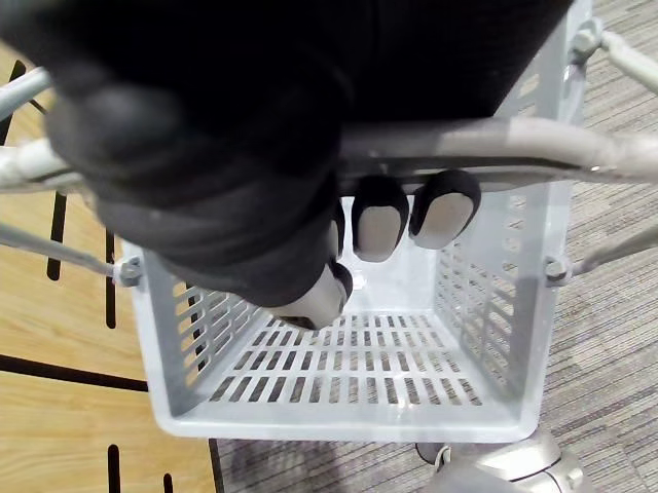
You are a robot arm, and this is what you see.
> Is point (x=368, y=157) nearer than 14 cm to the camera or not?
Yep
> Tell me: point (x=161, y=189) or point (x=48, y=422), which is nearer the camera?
Between point (x=161, y=189) and point (x=48, y=422), the one more in the foreground is point (x=161, y=189).
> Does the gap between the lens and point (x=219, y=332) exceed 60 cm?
Nope
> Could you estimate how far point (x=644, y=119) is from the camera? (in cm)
Point (x=644, y=119) sits 61.3 cm from the camera.
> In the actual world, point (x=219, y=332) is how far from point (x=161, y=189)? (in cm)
The real-world distance between point (x=219, y=332) and point (x=161, y=189) is approximately 26.2 cm.
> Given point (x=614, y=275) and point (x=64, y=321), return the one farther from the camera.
Between point (x=614, y=275) and point (x=64, y=321), the object deeper in the scene is point (x=614, y=275).
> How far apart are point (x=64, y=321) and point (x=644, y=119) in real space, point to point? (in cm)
The vector from point (x=64, y=321) to point (x=644, y=119) has a length of 111.8 cm.
